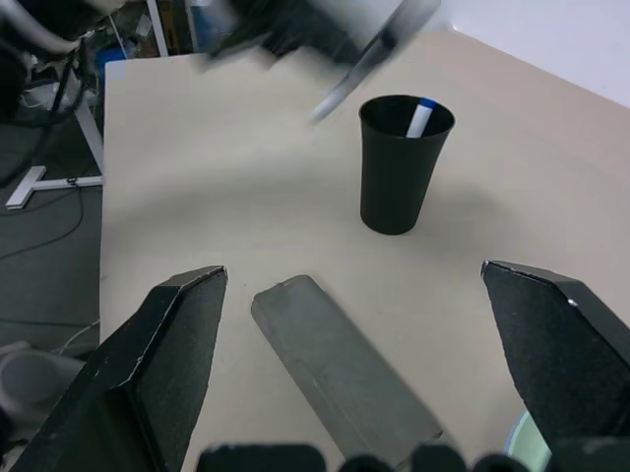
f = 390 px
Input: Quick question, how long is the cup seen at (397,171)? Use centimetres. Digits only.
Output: 12.3
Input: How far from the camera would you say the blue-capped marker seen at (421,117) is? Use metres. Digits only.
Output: 0.330
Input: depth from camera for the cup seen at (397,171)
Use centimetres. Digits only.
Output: 33.1
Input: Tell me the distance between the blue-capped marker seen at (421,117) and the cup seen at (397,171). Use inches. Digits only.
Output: 2.0
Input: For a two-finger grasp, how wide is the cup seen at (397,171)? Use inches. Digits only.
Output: 2.6
